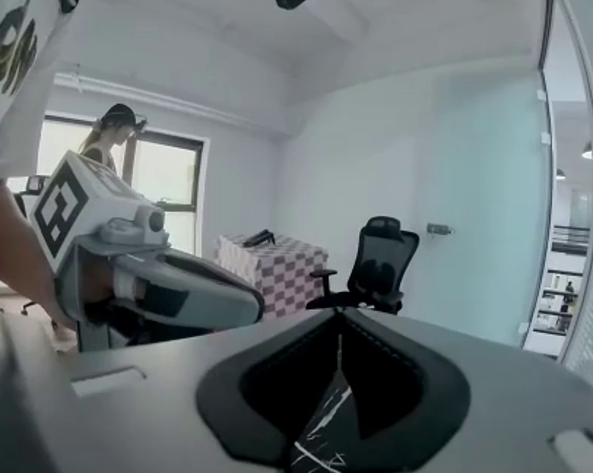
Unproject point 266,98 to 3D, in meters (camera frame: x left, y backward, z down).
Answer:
(0.479, -2.715, -1.876)

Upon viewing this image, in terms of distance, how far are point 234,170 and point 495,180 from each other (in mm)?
2997

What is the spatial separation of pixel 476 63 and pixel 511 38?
43.1 cm

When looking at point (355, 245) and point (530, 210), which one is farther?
point (355, 245)

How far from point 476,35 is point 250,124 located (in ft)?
9.011

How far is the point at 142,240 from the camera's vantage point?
6.57 inches

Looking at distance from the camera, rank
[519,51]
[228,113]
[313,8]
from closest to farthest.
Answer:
[519,51], [313,8], [228,113]

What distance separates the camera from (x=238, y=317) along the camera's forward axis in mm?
144

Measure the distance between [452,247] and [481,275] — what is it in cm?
31.9

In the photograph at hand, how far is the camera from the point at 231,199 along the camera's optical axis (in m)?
3.046

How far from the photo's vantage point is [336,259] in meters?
2.414

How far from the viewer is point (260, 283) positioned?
59.95 inches

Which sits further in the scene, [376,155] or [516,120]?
[376,155]

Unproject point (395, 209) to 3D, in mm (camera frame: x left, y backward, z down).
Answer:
(-888, -1849, -232)

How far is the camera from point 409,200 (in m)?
1.732

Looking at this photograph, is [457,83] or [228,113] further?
[228,113]

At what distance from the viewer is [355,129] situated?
2.124 metres

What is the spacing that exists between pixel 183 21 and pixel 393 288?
3.572m

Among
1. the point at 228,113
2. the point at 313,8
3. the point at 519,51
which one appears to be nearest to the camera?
the point at 519,51

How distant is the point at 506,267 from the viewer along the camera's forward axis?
3.881 feet

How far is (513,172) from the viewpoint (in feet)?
3.536

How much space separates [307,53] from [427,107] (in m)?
2.148

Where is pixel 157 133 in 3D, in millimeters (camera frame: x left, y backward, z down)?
(1807, -2450, -1210)
